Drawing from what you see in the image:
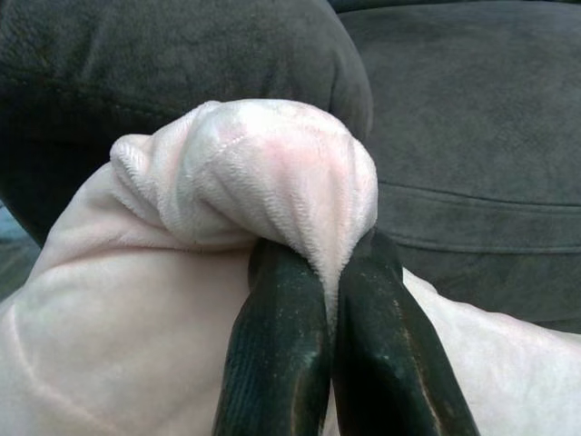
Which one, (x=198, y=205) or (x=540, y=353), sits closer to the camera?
(x=198, y=205)

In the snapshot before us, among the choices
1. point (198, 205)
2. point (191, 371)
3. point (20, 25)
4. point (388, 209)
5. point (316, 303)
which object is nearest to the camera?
point (316, 303)

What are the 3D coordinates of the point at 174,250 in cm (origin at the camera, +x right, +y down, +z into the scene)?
(-3.5, 1.0, 10.8)

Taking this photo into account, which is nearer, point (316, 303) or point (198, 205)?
point (316, 303)

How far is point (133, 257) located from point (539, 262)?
1.036ft

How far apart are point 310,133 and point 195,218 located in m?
0.033

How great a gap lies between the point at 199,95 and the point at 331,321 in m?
0.136

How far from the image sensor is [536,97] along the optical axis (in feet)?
0.997

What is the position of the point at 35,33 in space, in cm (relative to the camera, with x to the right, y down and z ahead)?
(-10.6, -7.7, 15.1)

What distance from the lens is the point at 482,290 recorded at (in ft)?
1.011

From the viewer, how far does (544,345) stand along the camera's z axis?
162mm

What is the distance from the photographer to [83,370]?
10.5cm

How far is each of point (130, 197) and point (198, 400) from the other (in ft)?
0.199

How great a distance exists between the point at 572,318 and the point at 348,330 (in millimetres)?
416

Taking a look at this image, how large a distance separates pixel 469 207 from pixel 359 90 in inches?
5.10

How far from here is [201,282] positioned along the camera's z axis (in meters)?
0.106

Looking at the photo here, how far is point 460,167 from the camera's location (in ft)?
0.898

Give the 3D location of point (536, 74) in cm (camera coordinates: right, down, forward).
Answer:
(21.8, -12.8, 32.2)

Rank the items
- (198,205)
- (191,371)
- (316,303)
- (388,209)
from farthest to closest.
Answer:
(388,209), (191,371), (198,205), (316,303)

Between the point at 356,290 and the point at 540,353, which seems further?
the point at 540,353

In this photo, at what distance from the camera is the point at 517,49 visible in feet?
1.154

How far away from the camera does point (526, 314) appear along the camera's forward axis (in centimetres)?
34.5

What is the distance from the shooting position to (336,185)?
0.231 ft
